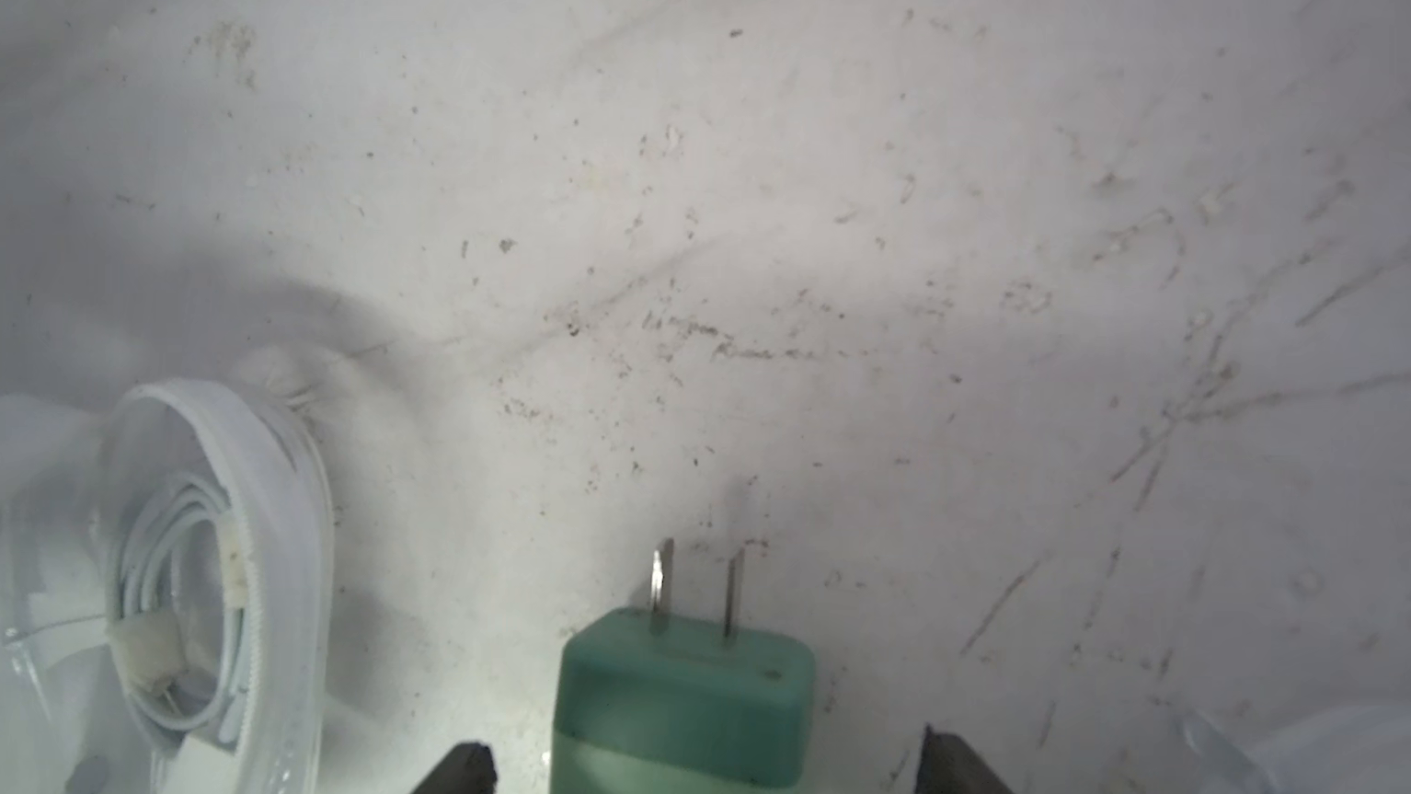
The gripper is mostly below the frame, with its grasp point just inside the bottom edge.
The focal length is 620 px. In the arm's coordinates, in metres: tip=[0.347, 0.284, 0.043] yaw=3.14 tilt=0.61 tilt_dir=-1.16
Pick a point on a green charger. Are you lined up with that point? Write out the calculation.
Green charger: at (679, 780)
Where the gripper would land, going straight down: (707, 768)
Error right in the image ~ -0.005 m
Error up in the image ~ -0.003 m
Image right, in the arm's axes = (cos(yaw), sin(yaw)) = (cos(3.14), sin(3.14)) = (-1.000, 0.002)
Image up, in the arm's axes = (-sin(yaw), cos(yaw)) = (-0.002, -1.000)
Move = error right * image right + error up * image up = -0.005 * (-1.000, 0.002) + (-0.003) * (-0.002, -1.000) = (0.005, 0.003) m
Goal = tip + move = (0.347, 0.284) + (0.005, 0.003) = (0.352, 0.287) m
Length of the move = sqrt(0.005**2 + 0.003**2) = 0.006 m
Lined up (within 0.02 m)? 0.006 < 0.02, so yes
